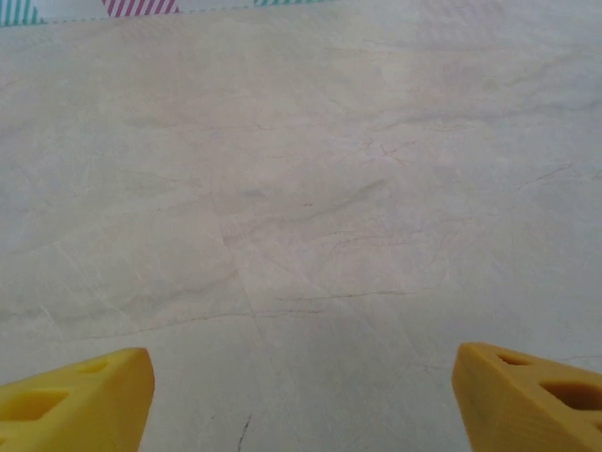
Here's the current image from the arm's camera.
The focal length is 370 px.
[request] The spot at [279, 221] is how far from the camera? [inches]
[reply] 7.9 in
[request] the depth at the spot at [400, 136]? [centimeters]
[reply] 23.2 cm
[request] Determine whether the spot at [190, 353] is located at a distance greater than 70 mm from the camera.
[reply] yes
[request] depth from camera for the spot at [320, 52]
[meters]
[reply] 0.304 m
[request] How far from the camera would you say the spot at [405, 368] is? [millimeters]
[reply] 148 mm
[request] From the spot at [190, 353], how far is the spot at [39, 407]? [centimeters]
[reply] 9.2 cm
